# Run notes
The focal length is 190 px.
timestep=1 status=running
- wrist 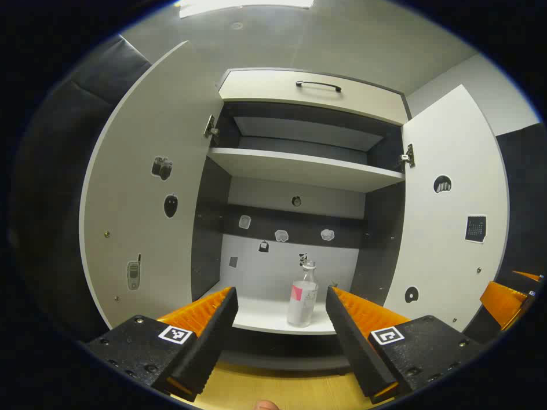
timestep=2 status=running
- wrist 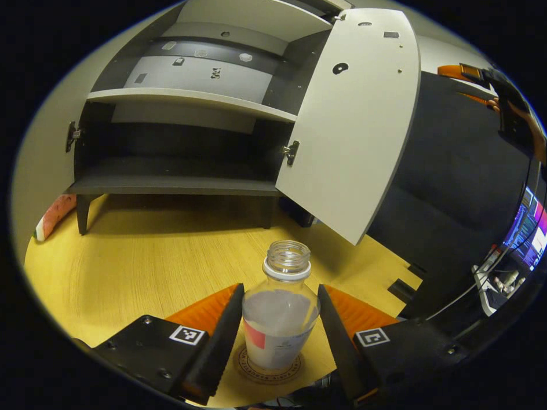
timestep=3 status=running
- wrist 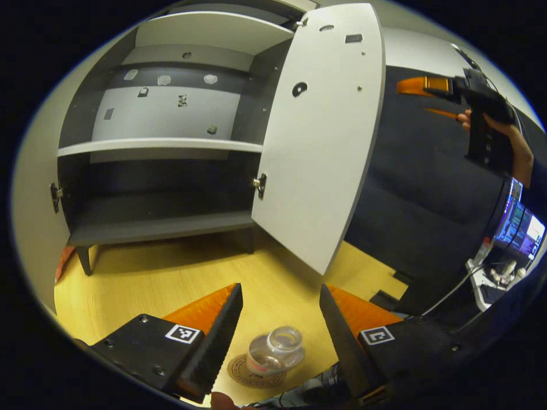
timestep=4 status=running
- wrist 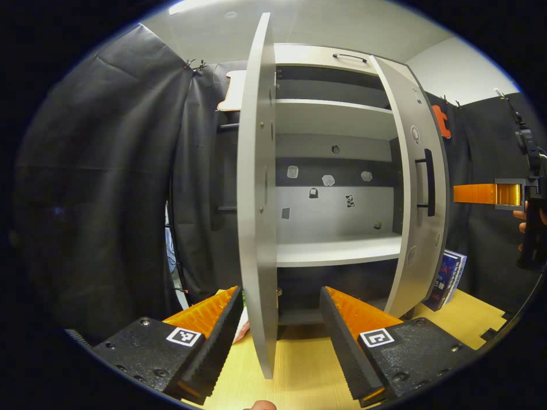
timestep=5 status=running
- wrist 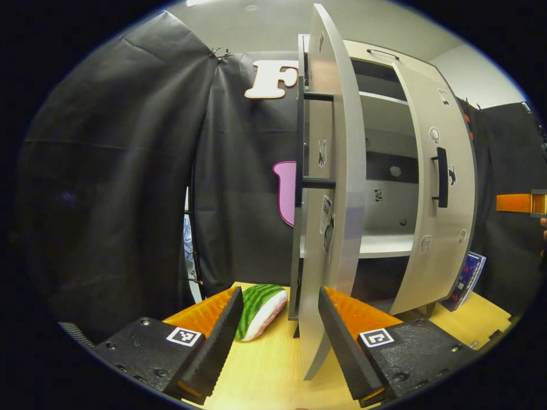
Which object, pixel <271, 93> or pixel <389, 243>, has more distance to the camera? pixel <271, 93>
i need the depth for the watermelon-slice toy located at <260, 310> ~43.4 cm
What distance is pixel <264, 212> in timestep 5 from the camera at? ~73.9 cm
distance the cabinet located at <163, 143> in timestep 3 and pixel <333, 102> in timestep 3 ~29.0 cm
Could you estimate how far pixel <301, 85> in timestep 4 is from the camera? ~52.3 cm
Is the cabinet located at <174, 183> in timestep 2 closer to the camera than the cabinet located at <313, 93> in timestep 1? yes
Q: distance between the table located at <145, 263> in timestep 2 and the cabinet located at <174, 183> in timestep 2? ~17.3 cm
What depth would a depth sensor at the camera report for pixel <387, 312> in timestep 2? ~24.9 cm
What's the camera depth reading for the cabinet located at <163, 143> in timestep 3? ~26.4 cm
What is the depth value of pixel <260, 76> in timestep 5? ~67.0 cm
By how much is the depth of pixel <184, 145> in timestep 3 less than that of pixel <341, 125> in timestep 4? 25.6 cm
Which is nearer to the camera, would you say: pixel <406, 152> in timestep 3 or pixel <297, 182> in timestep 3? pixel <297, 182> in timestep 3
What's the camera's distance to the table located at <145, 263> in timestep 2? ~24.6 cm
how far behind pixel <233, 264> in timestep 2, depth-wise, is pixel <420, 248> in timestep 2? ~43.6 cm
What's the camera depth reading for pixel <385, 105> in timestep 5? ~38.3 cm
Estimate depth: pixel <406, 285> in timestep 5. ~24.4 cm
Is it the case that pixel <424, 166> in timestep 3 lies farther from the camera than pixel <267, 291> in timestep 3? yes
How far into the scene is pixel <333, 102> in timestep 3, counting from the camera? ~23.5 cm
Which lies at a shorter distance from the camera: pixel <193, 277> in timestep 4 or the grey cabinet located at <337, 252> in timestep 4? the grey cabinet located at <337, 252> in timestep 4
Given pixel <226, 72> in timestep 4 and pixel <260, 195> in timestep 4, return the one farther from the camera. pixel <226, 72> in timestep 4
